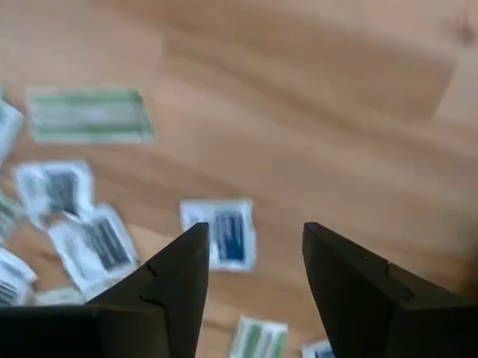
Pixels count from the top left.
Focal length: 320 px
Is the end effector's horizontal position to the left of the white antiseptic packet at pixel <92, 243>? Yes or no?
no

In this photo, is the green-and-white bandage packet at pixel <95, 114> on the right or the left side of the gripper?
left

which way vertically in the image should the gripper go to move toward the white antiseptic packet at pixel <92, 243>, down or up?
down

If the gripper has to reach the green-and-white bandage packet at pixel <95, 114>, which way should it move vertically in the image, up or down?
up

